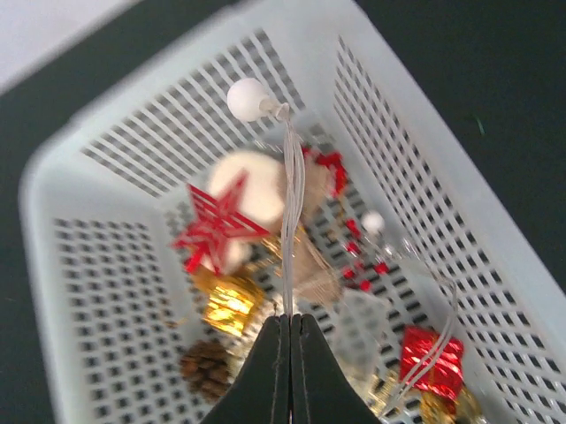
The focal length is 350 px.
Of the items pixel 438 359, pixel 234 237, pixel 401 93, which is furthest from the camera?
pixel 234 237

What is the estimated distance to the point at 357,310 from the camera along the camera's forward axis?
254 millimetres

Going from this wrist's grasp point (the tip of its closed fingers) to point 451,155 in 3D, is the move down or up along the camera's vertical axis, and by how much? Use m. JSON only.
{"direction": "up", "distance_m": 0.060}

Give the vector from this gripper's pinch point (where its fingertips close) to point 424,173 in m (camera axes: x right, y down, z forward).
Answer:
(0.075, -0.054, 0.088)

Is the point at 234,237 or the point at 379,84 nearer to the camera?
the point at 379,84

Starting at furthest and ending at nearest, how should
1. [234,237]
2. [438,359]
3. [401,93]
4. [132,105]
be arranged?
[234,237] > [132,105] > [438,359] > [401,93]

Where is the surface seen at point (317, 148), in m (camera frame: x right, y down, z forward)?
(0.032, -0.053, 0.287)

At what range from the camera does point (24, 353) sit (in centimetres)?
36.3

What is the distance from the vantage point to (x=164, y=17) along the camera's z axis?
15.26 inches

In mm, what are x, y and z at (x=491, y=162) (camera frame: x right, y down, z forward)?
(157, -38, 254)

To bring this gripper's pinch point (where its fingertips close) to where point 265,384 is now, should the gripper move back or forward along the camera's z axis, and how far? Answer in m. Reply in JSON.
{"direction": "back", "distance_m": 0.035}

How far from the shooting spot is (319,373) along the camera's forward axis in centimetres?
6.3

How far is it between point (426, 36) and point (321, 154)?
13.4 cm

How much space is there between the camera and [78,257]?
0.833 ft

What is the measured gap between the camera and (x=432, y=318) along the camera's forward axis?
240 mm

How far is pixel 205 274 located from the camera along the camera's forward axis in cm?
28.7

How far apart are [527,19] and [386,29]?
10.4 centimetres

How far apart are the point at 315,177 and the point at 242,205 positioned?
62mm

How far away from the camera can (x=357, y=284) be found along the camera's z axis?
25.7 cm

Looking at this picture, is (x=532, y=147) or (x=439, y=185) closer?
(x=439, y=185)

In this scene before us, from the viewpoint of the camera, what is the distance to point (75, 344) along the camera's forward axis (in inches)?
8.79

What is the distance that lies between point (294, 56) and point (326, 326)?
200 millimetres

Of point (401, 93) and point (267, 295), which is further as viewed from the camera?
point (267, 295)

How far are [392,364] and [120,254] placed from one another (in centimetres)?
22.6

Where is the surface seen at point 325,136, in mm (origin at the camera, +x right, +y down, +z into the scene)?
(38, -64, 290)

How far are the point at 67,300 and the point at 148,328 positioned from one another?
6.3 centimetres

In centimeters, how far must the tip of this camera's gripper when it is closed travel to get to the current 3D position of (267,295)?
18.7
